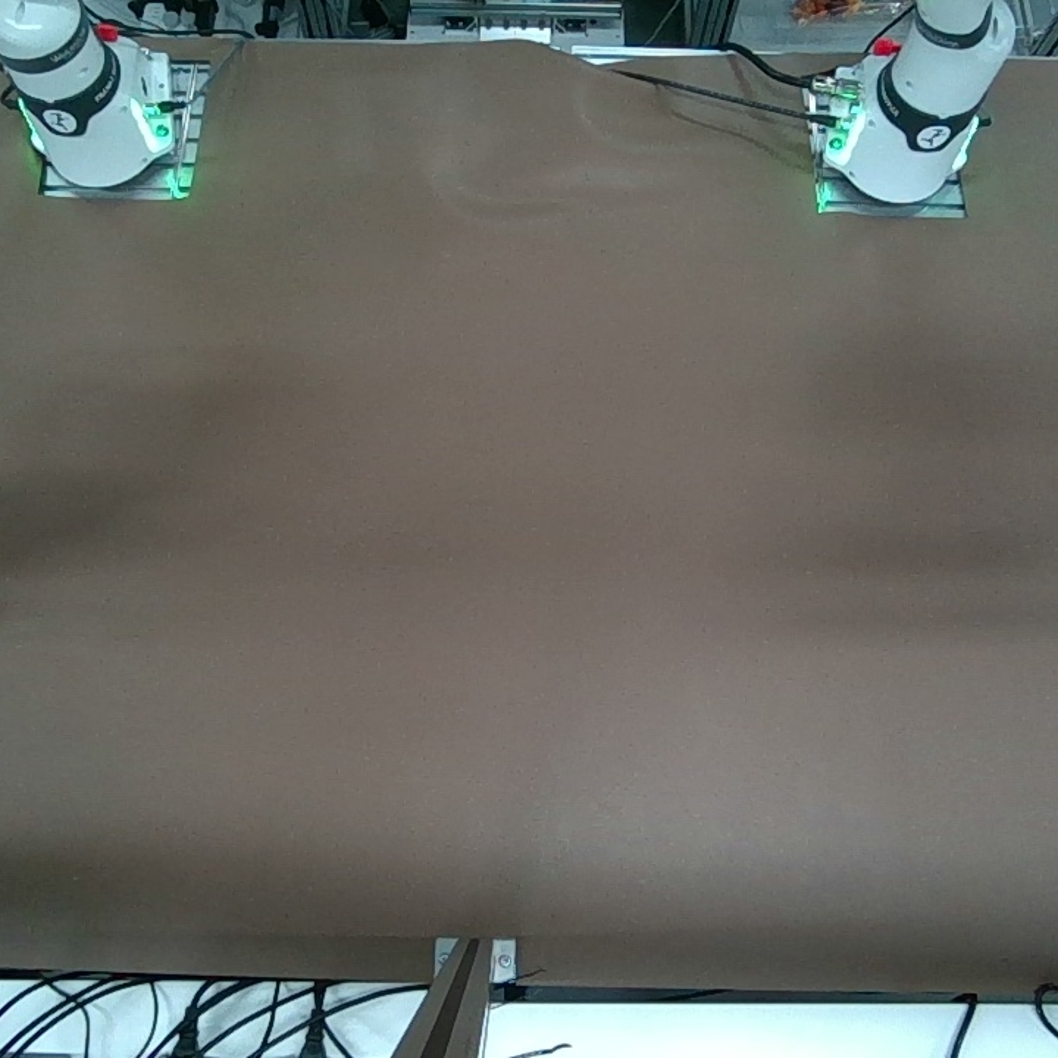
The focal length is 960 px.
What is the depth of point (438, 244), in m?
1.21
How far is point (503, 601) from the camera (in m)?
1.08
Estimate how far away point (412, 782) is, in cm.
101.3
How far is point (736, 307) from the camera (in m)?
1.20
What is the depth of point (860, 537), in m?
1.10
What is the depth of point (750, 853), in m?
1.00
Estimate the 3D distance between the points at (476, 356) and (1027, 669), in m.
0.72
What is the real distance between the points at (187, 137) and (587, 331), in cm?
60.3
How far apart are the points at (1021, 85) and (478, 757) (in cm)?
115.1
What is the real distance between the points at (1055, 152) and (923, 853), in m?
0.93
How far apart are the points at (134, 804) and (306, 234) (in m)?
0.72
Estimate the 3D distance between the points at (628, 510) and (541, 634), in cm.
17.9
